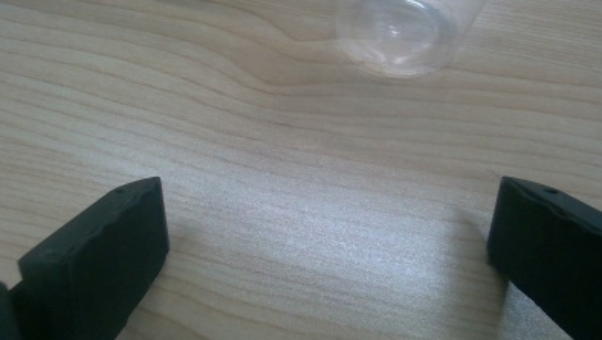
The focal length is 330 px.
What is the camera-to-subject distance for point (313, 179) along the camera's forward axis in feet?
0.354

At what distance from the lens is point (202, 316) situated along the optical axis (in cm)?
9.0

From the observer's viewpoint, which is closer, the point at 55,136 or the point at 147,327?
the point at 147,327

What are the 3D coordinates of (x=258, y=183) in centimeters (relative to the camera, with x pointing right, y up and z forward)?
(-1.4, -0.4, 10.7)

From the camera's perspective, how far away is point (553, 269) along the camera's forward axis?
0.221ft

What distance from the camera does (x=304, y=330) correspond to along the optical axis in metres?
0.089

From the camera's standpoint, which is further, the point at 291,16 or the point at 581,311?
the point at 291,16

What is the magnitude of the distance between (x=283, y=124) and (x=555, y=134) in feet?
0.310

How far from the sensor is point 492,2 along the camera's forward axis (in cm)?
14.5

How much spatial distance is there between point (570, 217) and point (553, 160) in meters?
0.058

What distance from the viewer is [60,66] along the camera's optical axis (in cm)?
13.0

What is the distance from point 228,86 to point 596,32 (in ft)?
0.496

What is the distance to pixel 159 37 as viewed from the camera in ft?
0.447

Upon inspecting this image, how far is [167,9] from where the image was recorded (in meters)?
0.144

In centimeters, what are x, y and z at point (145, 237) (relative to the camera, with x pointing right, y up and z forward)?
(-3.5, -1.5, 7.4)

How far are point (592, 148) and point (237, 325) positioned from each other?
0.420 feet

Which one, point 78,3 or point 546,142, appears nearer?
point 546,142
